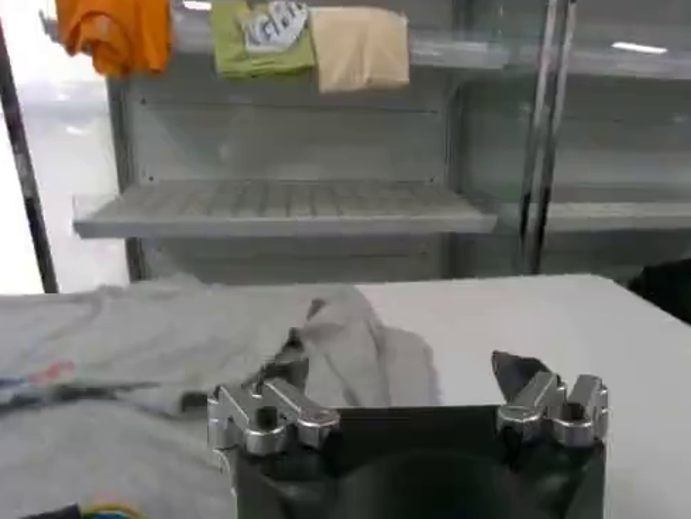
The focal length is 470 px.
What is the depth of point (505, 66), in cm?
103.5
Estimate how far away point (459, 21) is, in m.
1.31
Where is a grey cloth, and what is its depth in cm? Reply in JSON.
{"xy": [179, 337], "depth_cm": 39.0}
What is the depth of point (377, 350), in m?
0.39
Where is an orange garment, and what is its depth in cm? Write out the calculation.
Position in the image: (116, 30)
Edge pixels: (61, 38), (171, 38)
Size in pixels = 171 - 61 = 110 px
Real size: about 18.7 cm
Distance from the camera = focal length * real size / size in pixels = 470 * 18.7 / 110 = 79.9 cm
